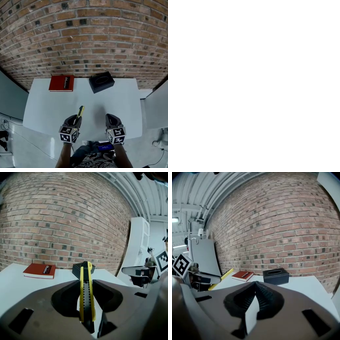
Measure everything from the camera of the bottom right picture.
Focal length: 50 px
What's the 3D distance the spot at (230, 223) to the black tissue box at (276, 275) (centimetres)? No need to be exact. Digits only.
90
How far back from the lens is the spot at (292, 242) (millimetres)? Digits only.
363
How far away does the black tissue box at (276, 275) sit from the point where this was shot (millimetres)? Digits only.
334
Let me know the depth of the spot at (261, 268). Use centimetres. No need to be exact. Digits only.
55
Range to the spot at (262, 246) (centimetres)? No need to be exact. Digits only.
50
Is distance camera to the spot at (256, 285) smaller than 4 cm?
nope
